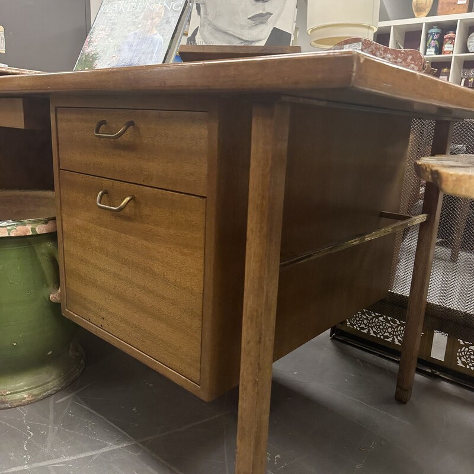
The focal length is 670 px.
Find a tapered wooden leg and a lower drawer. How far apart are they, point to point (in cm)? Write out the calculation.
Tapered wooden leg: pixel (421, 273), depth ≈ 174.3 cm
Lower drawer: pixel (136, 267), depth ≈ 135.6 cm
Difference in the image plane ≈ 67.9 cm
Depth difference = 174.3 - 135.6 = 38.7 cm
Straight-line distance = sqrt(difference in the image plane^2 + depth difference^2) = sqrt(67.9^2 + 38.7^2) = 78.2 cm
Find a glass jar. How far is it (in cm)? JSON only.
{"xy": [433, 41], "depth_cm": 454.9}
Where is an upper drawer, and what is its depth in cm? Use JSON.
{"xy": [137, 147], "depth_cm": 130.6}
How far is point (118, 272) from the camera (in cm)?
140.2
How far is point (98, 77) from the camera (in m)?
1.234
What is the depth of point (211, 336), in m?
1.239
